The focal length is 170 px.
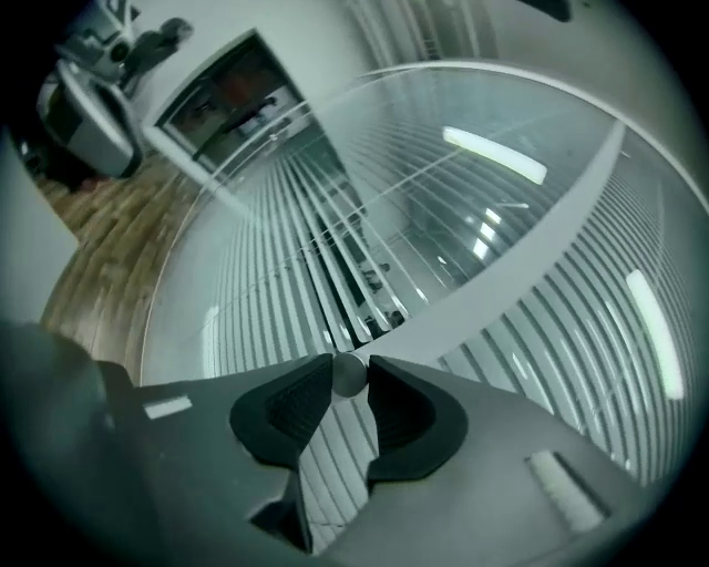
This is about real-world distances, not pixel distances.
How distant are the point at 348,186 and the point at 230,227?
1.232 ft

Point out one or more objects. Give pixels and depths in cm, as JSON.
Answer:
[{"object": "small round knob", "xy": [349, 373], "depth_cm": 11.8}]

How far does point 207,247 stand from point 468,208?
0.656m

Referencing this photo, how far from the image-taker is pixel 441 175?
199mm

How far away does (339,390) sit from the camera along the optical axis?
0.117 meters

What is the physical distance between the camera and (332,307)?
0.184 meters

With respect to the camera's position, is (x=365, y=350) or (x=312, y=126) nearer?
(x=365, y=350)

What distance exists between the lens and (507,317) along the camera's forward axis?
11.0cm

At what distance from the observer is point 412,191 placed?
0.208 metres

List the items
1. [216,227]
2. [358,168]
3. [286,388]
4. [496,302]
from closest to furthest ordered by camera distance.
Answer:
1. [286,388]
2. [496,302]
3. [358,168]
4. [216,227]

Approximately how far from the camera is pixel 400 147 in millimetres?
261

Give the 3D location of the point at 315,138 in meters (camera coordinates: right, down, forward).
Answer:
(-0.135, -0.479, 0.460)

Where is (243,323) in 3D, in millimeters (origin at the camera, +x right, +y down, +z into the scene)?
(-176, 69, 231)

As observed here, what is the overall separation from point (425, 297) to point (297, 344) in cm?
14.8

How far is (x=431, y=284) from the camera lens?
0.151 m

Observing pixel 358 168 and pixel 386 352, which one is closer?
pixel 386 352

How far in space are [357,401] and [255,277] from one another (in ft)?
0.810

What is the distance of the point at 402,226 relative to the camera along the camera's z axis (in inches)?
7.52
